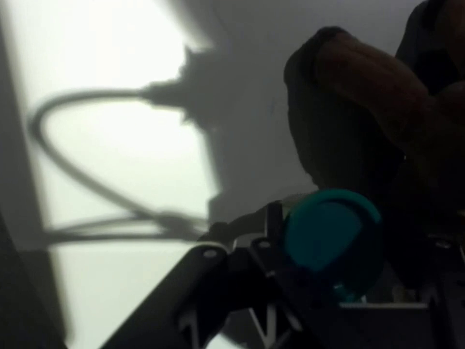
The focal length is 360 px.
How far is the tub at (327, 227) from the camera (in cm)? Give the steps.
True span ≈ 4.9 cm
Edges: (295, 205), (380, 270)
Apparent span = √((380 − 295)² + (270 − 205)²) = 107 px
Depth = focal length × true span / apparent span = 360 × 4.9 / 107 = 16.5 cm
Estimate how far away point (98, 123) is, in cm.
20.3
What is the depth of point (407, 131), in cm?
15.6
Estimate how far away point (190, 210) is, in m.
0.22
